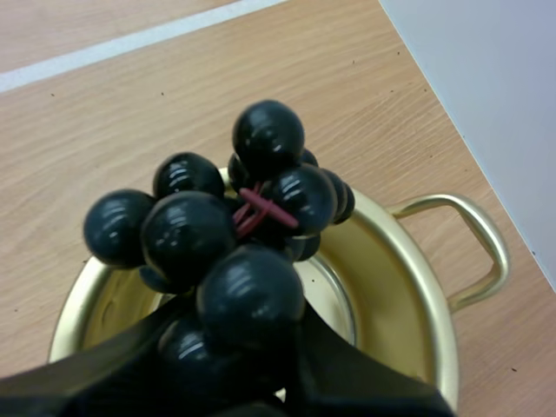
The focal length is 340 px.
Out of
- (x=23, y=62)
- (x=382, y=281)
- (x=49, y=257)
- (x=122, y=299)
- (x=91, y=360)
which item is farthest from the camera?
(x=23, y=62)

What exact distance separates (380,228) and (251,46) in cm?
17.3

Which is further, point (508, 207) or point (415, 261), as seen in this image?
point (508, 207)

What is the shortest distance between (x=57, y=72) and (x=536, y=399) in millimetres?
381

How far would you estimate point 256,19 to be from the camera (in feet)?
0.83

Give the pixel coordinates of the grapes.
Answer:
(227, 252)

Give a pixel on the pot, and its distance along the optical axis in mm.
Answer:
(408, 304), 154 mm

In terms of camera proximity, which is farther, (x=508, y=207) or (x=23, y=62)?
(x=508, y=207)

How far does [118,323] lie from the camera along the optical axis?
0.15 m

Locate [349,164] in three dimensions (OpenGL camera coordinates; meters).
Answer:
(0.049, 0.033, -0.236)

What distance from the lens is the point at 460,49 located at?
0.752ft

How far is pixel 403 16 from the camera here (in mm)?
255

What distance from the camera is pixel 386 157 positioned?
0.24m

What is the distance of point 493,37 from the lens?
233 millimetres

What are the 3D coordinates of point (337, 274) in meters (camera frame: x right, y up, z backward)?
(0.035, -0.038, -0.205)

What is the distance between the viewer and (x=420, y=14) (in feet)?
0.79

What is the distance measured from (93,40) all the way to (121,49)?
1.9 cm

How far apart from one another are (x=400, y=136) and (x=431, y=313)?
14.3 centimetres

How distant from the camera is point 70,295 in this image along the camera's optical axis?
12.7 cm
